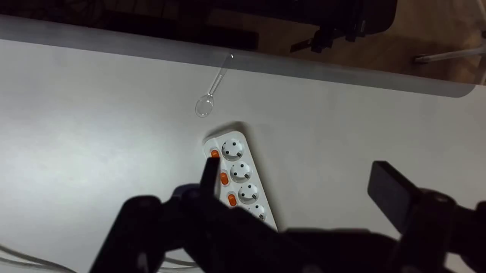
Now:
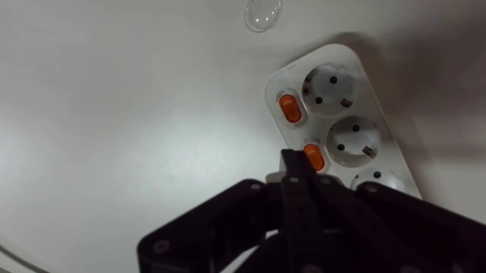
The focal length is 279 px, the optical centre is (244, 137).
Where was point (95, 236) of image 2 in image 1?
[80, 227]
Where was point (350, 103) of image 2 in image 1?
[240, 154]
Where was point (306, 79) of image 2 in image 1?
[223, 143]
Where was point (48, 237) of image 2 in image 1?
[39, 231]
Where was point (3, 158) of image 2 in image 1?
[13, 175]
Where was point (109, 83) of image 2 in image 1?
[109, 133]
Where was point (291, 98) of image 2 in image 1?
[216, 151]
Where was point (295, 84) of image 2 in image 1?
[218, 145]
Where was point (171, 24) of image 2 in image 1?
[154, 105]
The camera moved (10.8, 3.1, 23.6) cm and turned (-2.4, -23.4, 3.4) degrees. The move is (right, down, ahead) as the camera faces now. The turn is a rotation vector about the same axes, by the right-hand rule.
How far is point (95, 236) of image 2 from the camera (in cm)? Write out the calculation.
Same point in image 1: (80, 227)
Lens distortion: small
Without the rotation = (80, 227) rotated by (2.4, 23.4, -3.4) degrees = (215, 209)
Parallax in x = 215 - 95 = 120 px
Pixels from centre = 215 - 244 = -29 px
Depth = (focal length * move right - pixels from centre * move ahead) / parallax = (279 * 10.8 - (-29) * 23.6) / 120 = (3013.2 - (-684.4)) / 120 = 3697.6 / 120 = 30.8 cm
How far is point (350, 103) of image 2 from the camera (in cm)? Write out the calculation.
Same point in image 1: (240, 154)
Lens distortion: small
Without the rotation = (240, 154) rotated by (2.4, 23.4, -3.4) degrees = (361, 140)
Parallax in y = 140 - 103 = 37 px
Pixels from centre = 140 - 137 = 3 px
Depth = (focal length * move down - pixels from centre * move ahead) / parallax = (279 * 3.1 - 3 * 23.6) / 37 = (864.9 - 70.8) / 37 = 794.1 / 37 = 21.5 cm
